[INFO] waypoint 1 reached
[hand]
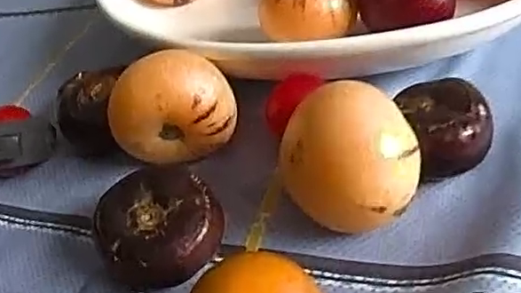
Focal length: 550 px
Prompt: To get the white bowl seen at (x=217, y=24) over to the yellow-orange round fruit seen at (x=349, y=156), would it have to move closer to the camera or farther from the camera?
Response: closer

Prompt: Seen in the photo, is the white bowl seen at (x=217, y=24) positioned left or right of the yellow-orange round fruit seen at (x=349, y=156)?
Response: left

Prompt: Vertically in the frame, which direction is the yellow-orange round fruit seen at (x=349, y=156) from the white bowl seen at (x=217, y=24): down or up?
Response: down

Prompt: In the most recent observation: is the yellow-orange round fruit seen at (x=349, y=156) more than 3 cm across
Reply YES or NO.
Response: YES

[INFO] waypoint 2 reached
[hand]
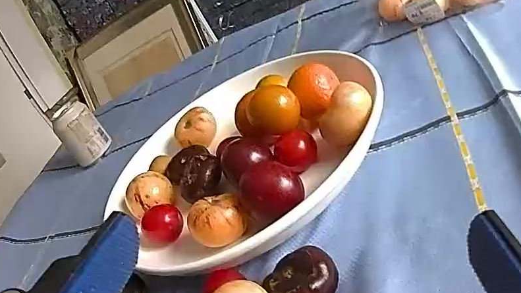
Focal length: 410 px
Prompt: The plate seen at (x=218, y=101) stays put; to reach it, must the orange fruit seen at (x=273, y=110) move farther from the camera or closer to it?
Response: farther

